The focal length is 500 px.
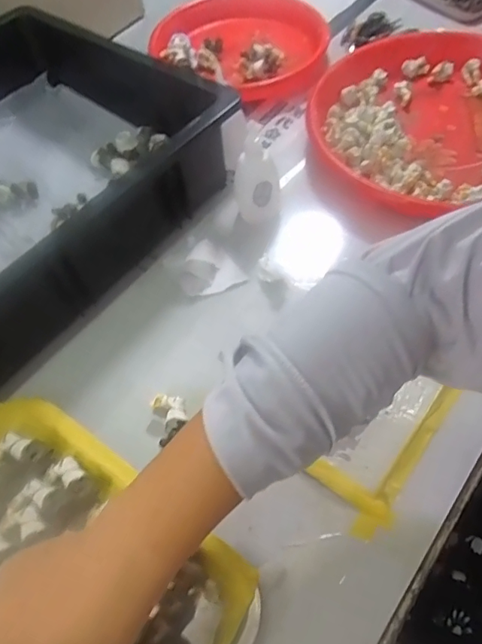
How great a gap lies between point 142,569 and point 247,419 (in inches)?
3.24

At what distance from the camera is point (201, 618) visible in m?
0.28

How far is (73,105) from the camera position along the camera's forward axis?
0.62 m

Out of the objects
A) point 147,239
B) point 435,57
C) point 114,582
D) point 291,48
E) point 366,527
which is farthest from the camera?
point 291,48

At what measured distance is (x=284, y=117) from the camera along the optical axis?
0.61m

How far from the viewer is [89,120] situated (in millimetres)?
615

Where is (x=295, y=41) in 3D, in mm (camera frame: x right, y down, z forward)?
(77, -376, 719)

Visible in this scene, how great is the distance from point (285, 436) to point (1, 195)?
1.446 feet

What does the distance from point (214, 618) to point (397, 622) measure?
120 mm

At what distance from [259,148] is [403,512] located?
1.092ft

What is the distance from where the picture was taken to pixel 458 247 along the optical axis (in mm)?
235

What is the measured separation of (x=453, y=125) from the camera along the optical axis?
56.0cm

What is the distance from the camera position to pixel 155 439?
38.2 centimetres

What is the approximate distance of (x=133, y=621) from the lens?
0.732 ft

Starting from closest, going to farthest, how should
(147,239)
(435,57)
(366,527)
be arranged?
(366,527)
(147,239)
(435,57)

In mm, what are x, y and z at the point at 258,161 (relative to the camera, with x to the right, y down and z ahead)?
(18, -145, 477)

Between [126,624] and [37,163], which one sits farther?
[37,163]

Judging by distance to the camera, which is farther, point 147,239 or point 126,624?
point 147,239

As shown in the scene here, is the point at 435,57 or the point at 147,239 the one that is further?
the point at 435,57

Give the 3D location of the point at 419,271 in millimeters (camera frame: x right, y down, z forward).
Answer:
(88, -24, 242)

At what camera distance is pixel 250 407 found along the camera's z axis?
237 mm

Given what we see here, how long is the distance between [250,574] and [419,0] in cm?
77.4

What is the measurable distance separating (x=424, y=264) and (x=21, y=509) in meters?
0.31
